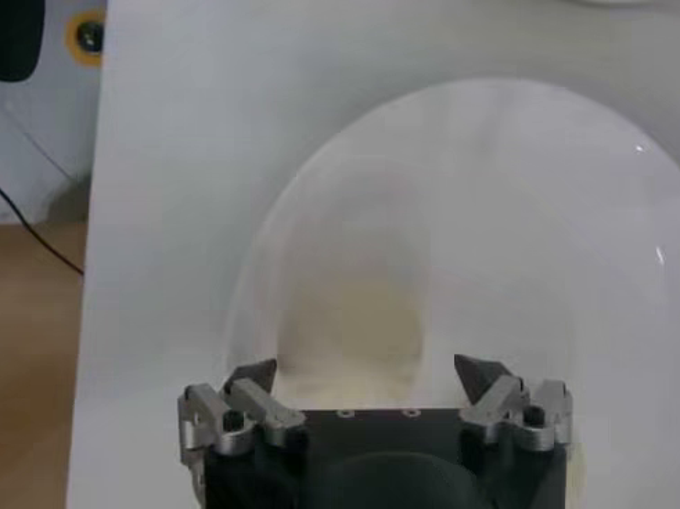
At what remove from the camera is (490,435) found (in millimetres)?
147

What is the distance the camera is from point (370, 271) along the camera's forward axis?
25.4 centimetres

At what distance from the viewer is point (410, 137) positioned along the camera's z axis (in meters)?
0.246

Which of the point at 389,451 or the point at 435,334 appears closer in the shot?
the point at 389,451

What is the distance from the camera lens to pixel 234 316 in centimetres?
22.7

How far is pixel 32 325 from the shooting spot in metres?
0.853

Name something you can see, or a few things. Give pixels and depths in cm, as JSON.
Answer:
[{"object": "white plate", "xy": [565, 249], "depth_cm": 27.6}]

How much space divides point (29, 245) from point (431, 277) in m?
0.860

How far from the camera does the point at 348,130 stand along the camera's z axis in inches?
9.21

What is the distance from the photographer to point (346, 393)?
0.252 meters

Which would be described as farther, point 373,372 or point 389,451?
point 373,372

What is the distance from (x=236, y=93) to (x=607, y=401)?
29.0 cm

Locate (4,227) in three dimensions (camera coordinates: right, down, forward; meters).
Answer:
(-0.615, -0.049, 0.840)

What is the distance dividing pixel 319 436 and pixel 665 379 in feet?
0.822

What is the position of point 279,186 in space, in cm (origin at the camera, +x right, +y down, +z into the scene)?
(-3.4, -3.8, 25.5)

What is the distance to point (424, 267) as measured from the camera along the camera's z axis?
26.1 cm

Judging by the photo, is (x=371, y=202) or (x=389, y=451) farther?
(x=371, y=202)

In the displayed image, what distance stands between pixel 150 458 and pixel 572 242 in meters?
0.272
